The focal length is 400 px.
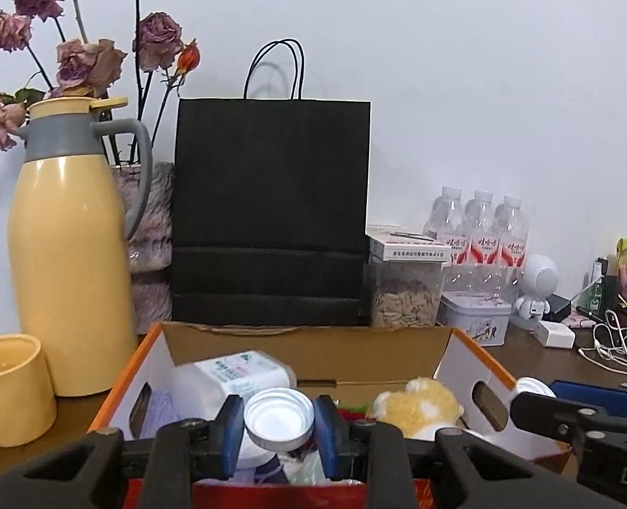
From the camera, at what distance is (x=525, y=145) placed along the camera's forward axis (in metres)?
0.642

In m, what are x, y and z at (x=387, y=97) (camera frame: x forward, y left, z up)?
(0.602, -0.122, 0.257)

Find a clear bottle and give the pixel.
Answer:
(449, 224)

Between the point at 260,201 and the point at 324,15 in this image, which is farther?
the point at 324,15

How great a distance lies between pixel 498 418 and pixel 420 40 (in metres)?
0.578

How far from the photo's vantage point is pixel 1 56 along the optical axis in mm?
491

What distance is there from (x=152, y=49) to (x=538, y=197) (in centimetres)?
67.5

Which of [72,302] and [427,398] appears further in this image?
[72,302]

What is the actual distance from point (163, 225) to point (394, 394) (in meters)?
0.368

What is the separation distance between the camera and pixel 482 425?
0.326 metres

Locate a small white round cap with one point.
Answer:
[278,412]

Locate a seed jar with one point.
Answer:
(406, 290)

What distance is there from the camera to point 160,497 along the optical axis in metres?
0.059

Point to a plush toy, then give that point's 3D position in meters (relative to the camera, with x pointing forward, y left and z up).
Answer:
(417, 402), at (0.292, -0.084, -0.115)

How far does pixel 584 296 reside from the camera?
70.9 cm

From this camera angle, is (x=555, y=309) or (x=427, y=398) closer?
(x=427, y=398)

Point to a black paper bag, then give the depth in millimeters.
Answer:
(270, 210), 510 millimeters

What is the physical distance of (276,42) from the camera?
537 mm

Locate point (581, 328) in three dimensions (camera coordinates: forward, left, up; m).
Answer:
(0.648, -0.538, -0.124)

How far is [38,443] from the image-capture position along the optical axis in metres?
0.264

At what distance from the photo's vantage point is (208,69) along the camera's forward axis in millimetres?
561

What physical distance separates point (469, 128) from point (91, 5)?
678mm

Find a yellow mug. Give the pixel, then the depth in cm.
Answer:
(2,391), 24.3 cm
